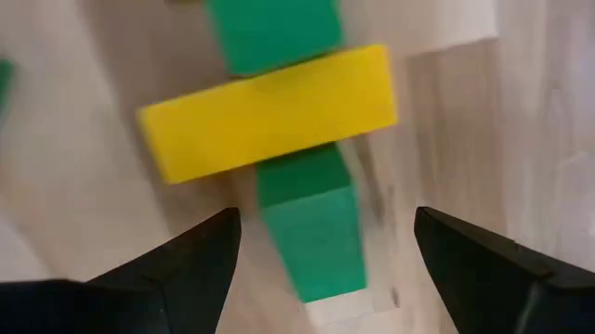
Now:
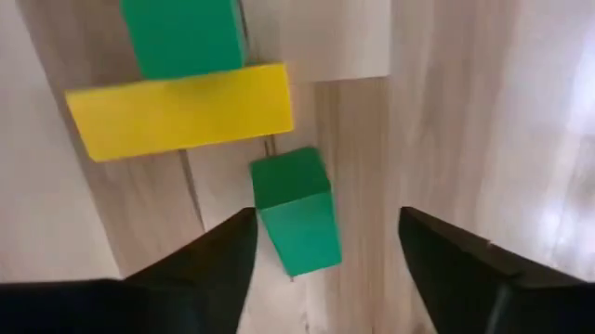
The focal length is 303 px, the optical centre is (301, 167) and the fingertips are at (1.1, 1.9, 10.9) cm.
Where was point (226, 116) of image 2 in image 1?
[316, 113]
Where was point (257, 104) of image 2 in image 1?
[352, 94]
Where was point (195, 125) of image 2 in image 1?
[281, 126]
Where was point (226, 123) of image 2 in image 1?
[316, 122]
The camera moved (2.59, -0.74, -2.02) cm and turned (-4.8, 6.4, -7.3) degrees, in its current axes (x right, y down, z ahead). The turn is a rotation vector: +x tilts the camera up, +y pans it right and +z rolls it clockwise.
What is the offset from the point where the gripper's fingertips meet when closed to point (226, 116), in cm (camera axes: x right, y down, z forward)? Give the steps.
Same point in image 1: (316, 113)
Lens distortion: small
Without the rotation = (316, 113) rotated by (4.8, -6.4, 7.3) degrees = (291, 87)
Parallax in x = 291 - 226 = 65 px
Pixels from centre = 291 - 301 = -10 px
Depth = (focal length · move right - pixels from centre · move ahead) / parallax = (303 · 2.59 - (-10) · (-2.02)) / 65 = (784.77 - 20.2) / 65 = 764.57 / 65 = 11.8 cm
Right of the camera = (x - centre x) · depth / focal length = (226 - 301) · 11.8 / 303 = -2.9 cm
Down from the camera = (y - centre y) · depth / focal length = (116 - 167) · 11.8 / 303 = -2.0 cm
Offset = (right, down, depth) - fingertips = (-2.9, -2.0, 11.8) - (1.1, 1.9, 10.9) = (-4.0, -3.9, 0.9) cm
Between the fingers? no
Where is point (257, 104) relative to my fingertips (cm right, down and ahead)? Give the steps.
Same point in image 1: (352, 94)
Lens distortion: small
Without the rotation = (352, 94) rotated by (4.8, -6.4, 7.3) degrees = (329, 73)
Parallax in x = 329 - 257 = 72 px
Pixels from centre = 329 - 301 = 28 px
Depth = (focal length · move right - pixels from centre · move ahead) / parallax = (303 · 2.59 - 28 · (-2.02)) / 72 = (784.77 - (-56.56)) / 72 = 841.33 / 72 = 11.7 cm
Right of the camera = (x - centre x) · depth / focal length = (257 - 301) · 11.7 / 303 = -1.7 cm
Down from the camera = (y - centre y) · depth / focal length = (104 - 167) · 11.7 / 303 = -2.4 cm
Offset = (right, down, depth) - fingertips = (-1.7, -2.4, 11.7) - (1.1, 1.9, 10.9) = (-2.8, -4.3, 0.8) cm
Between the fingers? no
